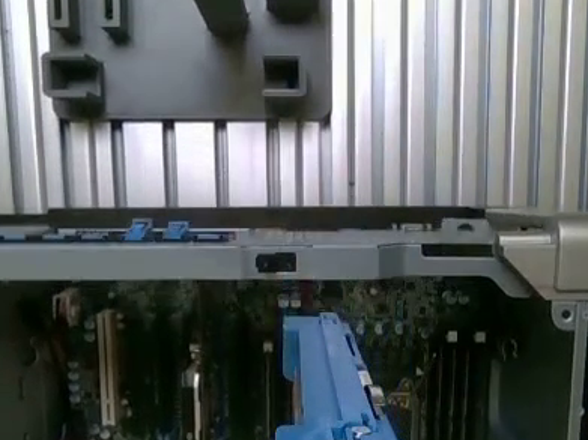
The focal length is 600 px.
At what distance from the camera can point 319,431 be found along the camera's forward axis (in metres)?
0.14

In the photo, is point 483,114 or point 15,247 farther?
point 483,114

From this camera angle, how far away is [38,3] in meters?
0.46

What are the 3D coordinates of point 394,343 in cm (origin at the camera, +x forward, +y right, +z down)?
(44.7, 7.6, 9.4)

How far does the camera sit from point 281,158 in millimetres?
458

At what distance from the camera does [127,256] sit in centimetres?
29.0

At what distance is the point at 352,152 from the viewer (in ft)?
1.50

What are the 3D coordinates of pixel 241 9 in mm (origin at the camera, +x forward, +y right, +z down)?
(406, -35, -137)

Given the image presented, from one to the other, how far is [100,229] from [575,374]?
328 mm

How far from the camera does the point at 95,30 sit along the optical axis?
44.5 cm

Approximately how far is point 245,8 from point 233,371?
10.57 inches

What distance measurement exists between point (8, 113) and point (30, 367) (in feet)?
0.63

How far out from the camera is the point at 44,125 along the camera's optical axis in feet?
1.49

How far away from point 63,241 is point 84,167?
0.15 meters

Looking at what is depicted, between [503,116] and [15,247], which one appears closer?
[15,247]

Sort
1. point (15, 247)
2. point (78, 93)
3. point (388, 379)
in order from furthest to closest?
point (388, 379) > point (78, 93) > point (15, 247)

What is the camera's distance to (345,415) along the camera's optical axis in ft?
0.50

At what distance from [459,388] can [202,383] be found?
0.657 feet

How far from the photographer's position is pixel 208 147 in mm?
457

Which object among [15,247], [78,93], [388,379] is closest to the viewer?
[15,247]

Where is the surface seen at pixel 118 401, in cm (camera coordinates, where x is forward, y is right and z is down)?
(44.0, -13.4, 13.8)

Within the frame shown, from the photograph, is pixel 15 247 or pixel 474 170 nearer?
pixel 15 247

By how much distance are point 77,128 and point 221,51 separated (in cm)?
12.3
